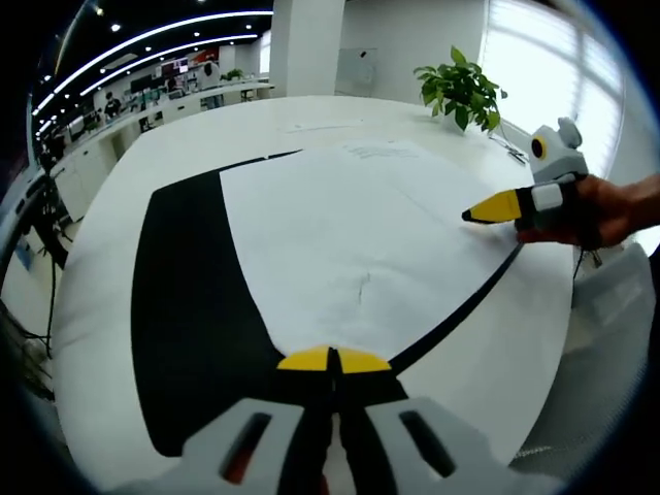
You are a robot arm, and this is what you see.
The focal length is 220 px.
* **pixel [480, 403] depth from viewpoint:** 0.095 m.
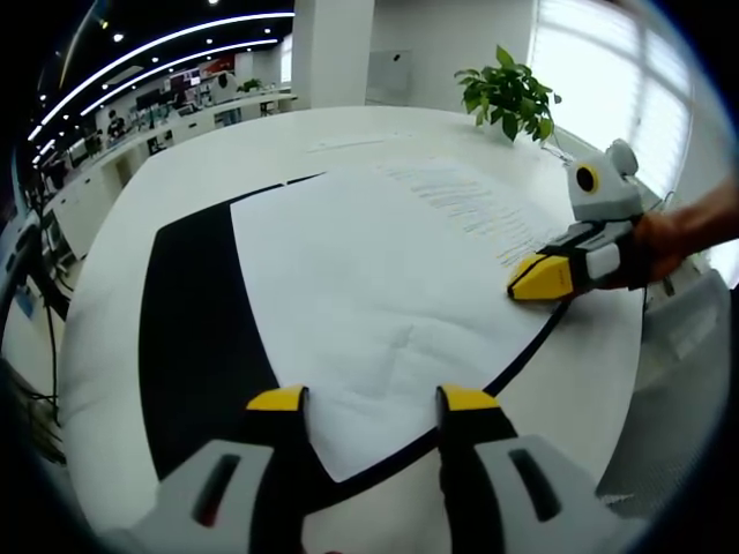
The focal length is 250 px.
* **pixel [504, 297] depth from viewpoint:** 0.171 m.
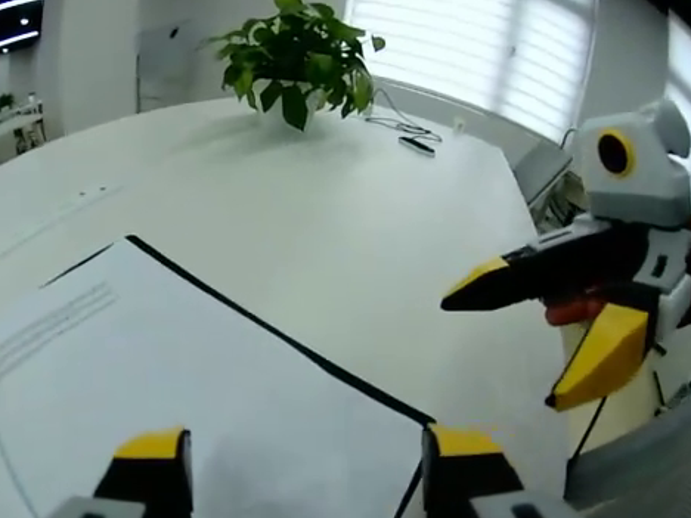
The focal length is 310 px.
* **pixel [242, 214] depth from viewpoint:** 0.330 m.
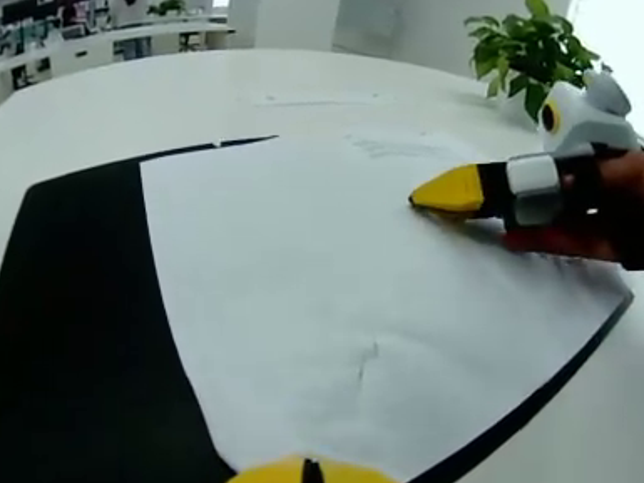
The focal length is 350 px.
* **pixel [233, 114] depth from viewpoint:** 0.401 m.
